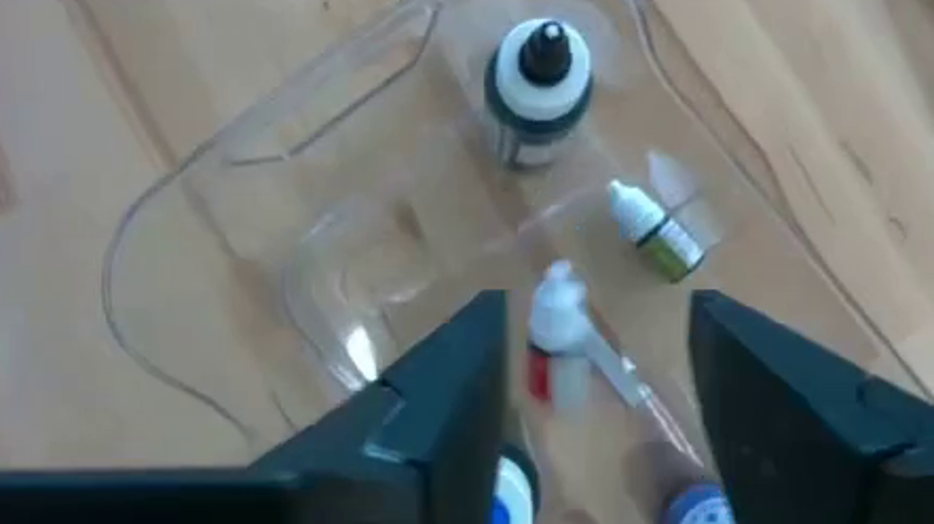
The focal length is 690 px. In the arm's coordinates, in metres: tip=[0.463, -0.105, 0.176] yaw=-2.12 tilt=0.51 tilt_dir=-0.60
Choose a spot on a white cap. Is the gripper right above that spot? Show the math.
White cap: pixel (639, 214)
Where the gripper would land: (559, 319)
Offset right in the image ≈ 0.031 m
Offset up in the image ≈ 0.043 m
Image right, in the arm's axes = (cos(yaw), sin(yaw)) = (cos(-2.12), sin(-2.12)) = (-0.522, -0.853)
Image up, in the arm's axes = (-sin(yaw), cos(yaw)) = (0.853, -0.522)
Move = offset right × image right + offset up × image up = 0.031 × (-0.522, -0.853) + 0.043 × (0.853, -0.522) = (0.020, -0.049) m
Goal = tip + move = (0.463, -0.105) + (0.020, -0.049) = (0.483, -0.154) m
Distance to move = √(0.020² + (-0.049)²) = 0.053 m
Lined up (within 0.02 m)? 0.053 ≥ 0.02, so no
